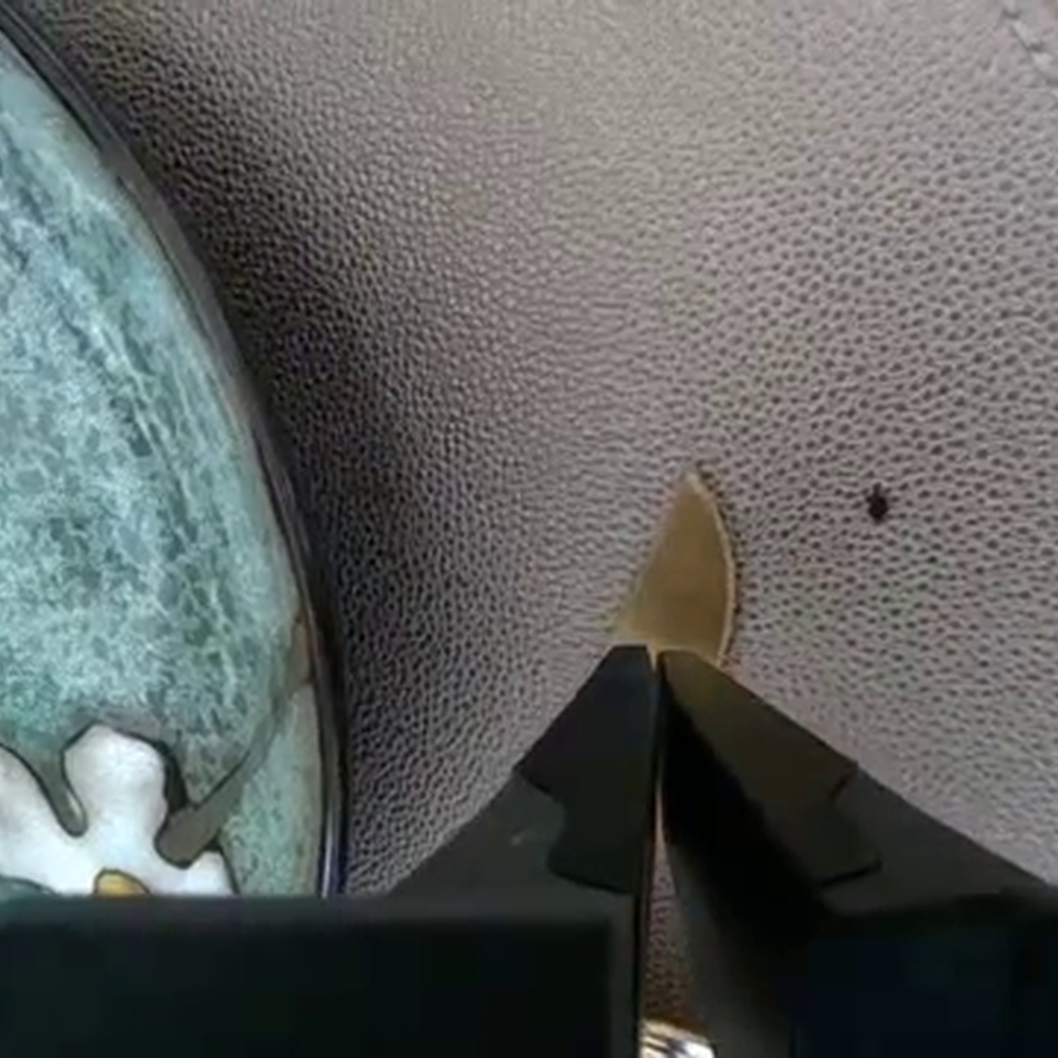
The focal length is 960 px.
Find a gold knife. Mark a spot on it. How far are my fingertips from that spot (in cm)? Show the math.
Where the fingertips would meet: at (664, 693), depth ≈ 10.9 cm
Gold knife: at (683, 577), depth ≈ 12.1 cm
Ahead = object depth − fingertip depth = 12.1 − 10.9 = 1.2 cm
Right of the fingertips ≈ 0.4 cm
Down from the fingertips ≈ -1.3 cm
Straight-line distance = √(ahead² + right² + down²) = √(1.2² + 0.4² + (-1.3)²) = 1.8 cm
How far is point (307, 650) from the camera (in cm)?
13.7
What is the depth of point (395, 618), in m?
0.138
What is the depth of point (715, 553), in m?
0.119
